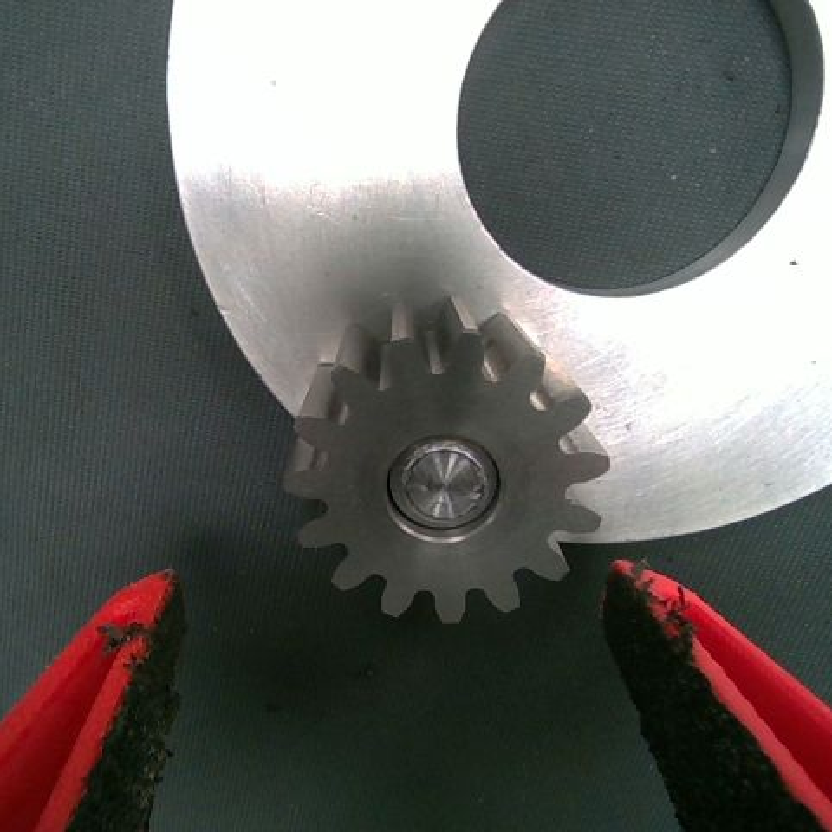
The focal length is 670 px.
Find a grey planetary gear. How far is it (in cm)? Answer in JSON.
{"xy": [444, 446], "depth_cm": 8.4}
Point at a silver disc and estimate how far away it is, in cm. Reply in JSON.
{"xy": [734, 382], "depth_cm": 10.5}
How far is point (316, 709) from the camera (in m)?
0.138
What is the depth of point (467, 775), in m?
0.140
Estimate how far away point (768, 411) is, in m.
0.106
